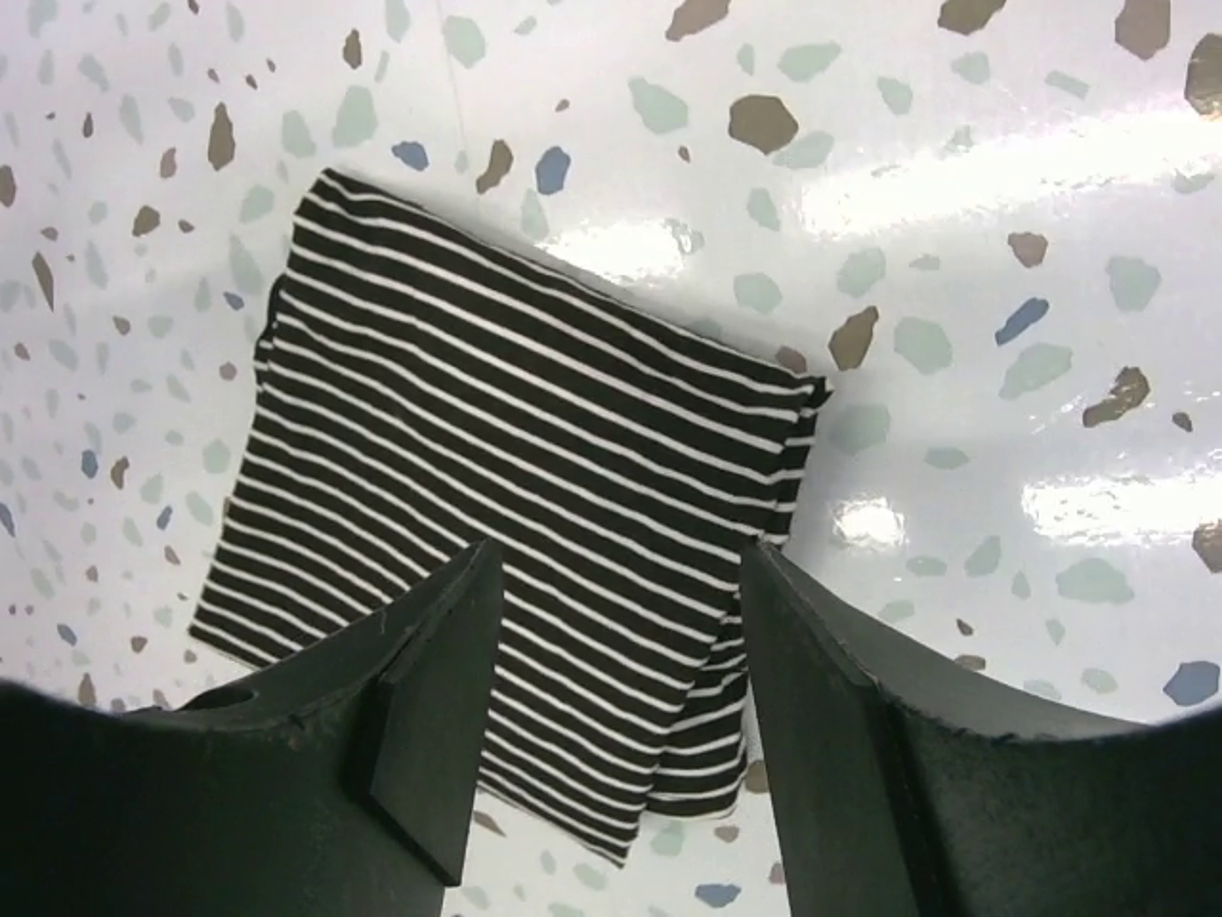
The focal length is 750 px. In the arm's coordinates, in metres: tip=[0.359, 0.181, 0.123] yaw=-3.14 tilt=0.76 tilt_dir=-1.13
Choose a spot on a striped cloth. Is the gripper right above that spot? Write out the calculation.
Striped cloth: pixel (461, 396)
Going straight down, the gripper lands at: (737, 471)
Offset right in the picture ≈ -0.100 m
Offset up in the picture ≈ 0.019 m
Picture right, in the arm's axes = (cos(yaw), sin(yaw)) = (cos(-3.14), sin(-3.14)) = (-1.000, -0.002)
Picture up, in the arm's axes = (-sin(yaw), cos(yaw)) = (0.002, -1.000)
Move = offset right * picture right + offset up * picture up = -0.100 * (-1.000, -0.002) + 0.019 * (0.002, -1.000) = (0.100, -0.019) m
New position = tip + move = (0.359, 0.181) + (0.100, -0.019) = (0.459, 0.162) m
Length of the move = sqrt(0.100^2 + (-0.019)^2) = 0.102 m
Lined up (within 0.02 m)? 0.102 >= 0.02, so no
